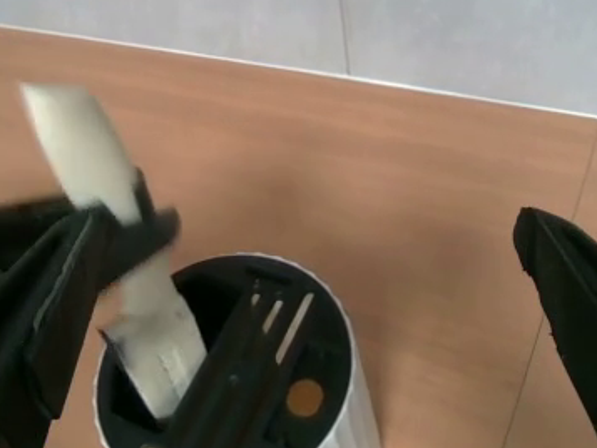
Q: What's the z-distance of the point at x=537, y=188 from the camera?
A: 57.6 cm.
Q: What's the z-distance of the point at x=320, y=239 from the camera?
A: 58.2 cm.
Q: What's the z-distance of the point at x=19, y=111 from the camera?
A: 85.4 cm.
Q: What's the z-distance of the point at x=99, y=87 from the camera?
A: 84.8 cm.
